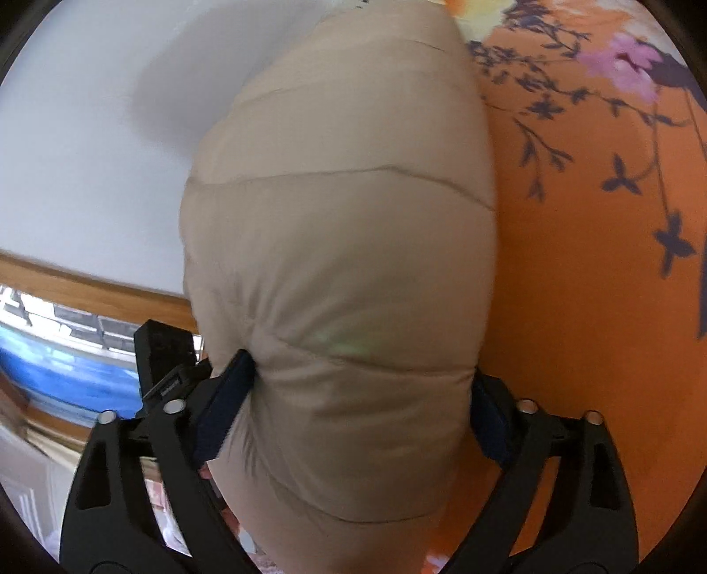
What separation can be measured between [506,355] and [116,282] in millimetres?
623

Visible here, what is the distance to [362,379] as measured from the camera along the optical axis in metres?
0.076

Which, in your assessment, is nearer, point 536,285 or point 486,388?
point 486,388

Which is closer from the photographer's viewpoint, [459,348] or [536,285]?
[459,348]

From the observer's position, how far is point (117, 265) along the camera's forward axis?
380mm

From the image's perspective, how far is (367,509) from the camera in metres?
0.076

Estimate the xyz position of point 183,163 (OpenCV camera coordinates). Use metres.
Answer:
(-0.240, -0.178, 0.314)

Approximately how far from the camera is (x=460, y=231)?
0.254ft

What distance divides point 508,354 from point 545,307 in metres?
0.028

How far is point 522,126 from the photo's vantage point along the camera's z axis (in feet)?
0.381

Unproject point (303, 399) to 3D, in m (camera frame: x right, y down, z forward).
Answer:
(-0.015, 0.039, 0.085)

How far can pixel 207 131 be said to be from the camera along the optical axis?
11.55 inches

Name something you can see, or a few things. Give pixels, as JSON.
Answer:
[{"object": "wood-framed window", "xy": [58, 353]}, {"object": "orange floral cloth", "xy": [597, 264]}]

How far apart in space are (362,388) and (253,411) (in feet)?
0.211

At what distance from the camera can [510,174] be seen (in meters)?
0.123

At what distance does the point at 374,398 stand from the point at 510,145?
0.505ft

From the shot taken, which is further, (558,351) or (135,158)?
(135,158)

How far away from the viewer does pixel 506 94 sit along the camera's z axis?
0.411 feet
